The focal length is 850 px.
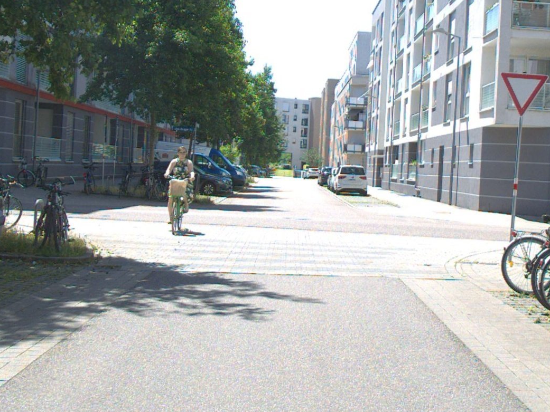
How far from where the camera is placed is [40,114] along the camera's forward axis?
40.7 m

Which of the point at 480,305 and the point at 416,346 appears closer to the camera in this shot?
the point at 416,346

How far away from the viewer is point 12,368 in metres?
6.32

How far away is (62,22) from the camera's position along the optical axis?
41.7ft

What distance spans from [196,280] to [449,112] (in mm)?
29489

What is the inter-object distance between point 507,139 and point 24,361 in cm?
2748

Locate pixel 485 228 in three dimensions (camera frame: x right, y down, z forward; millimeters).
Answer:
(5948, 598, 23943)

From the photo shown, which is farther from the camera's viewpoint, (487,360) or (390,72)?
(390,72)

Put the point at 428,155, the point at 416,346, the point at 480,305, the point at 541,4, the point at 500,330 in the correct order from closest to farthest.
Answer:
the point at 416,346 → the point at 500,330 → the point at 480,305 → the point at 541,4 → the point at 428,155

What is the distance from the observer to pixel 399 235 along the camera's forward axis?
20399mm

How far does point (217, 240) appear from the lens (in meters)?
17.1

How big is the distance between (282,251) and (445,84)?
27403 mm

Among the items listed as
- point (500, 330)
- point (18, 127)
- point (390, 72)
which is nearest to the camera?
point (500, 330)

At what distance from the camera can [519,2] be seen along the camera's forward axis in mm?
30264

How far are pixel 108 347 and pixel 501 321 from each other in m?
4.02

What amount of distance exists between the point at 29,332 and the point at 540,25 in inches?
1049

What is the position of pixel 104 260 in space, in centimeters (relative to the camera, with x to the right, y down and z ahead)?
(-264, 81, 1344)

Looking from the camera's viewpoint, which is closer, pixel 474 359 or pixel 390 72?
pixel 474 359

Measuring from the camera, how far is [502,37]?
30279 mm

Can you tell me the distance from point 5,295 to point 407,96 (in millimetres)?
46863

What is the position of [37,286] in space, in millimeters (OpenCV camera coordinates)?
(-2854, 923, 10520)

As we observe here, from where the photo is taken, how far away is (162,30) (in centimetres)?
3073

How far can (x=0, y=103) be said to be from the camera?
106 feet
